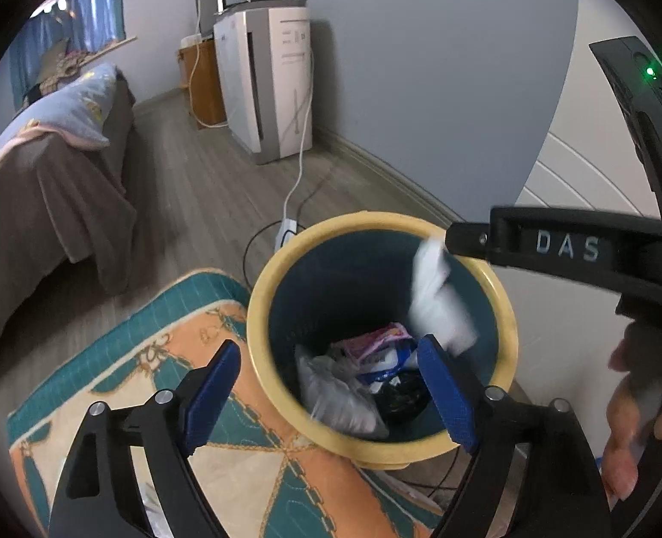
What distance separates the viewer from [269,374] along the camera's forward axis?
7.34 inches

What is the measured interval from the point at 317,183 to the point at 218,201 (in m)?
0.32

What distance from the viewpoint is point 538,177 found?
9.74 inches

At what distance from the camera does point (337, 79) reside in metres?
0.70

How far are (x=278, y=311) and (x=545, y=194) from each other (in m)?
0.36

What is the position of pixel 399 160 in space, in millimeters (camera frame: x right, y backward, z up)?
(193, -682, 306)

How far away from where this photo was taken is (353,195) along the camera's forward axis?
753 millimetres

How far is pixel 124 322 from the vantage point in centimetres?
22.6

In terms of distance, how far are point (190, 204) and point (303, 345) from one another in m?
0.63

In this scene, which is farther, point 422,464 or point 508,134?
point 508,134

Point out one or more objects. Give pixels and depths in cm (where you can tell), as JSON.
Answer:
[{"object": "white appliance", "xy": [269, 75], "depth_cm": 63.7}, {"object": "patterned rug", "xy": [158, 366], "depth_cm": 20.5}, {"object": "plastic bag", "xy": [339, 396]}, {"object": "yellow-rimmed bin", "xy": [261, 314], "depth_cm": 22.0}]

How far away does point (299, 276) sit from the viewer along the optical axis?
0.924 feet

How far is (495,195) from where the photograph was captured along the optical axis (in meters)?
0.48

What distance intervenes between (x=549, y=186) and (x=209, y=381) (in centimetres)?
38.5

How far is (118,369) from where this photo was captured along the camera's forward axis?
0.639ft

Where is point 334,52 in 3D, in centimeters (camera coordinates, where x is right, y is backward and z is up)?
(1.2, -63.0, 68.9)

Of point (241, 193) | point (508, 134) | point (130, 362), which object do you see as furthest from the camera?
point (241, 193)

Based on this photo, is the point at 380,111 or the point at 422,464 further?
the point at 380,111
